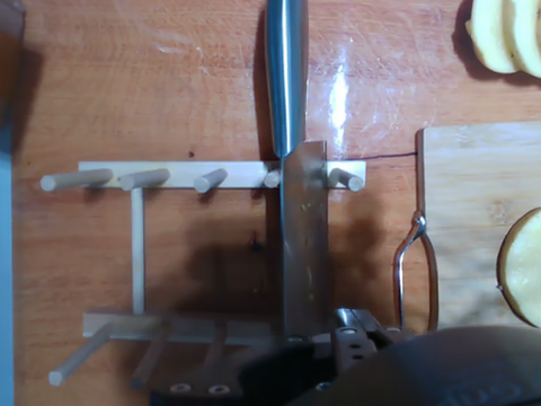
(1) How far does the camera sit from the spot at pixel <328, 169>?
Options: 37 centimetres | 73 centimetres
Solution: 37 centimetres
(2) How far does the camera sit from the spot at pixel <295, 221>?
Options: 30 centimetres | 227 centimetres | 59 centimetres | 116 centimetres
Solution: 30 centimetres
(3) How far does the camera sit from the spot at pixel <102, 241>?
Options: 17 centimetres | 61 centimetres | 26 centimetres | 40 centimetres
Solution: 40 centimetres
(4) How far does the camera sit from the spot at pixel <489, 56>?
Options: 144 centimetres | 17 centimetres | 71 centimetres | 35 centimetres
Solution: 35 centimetres
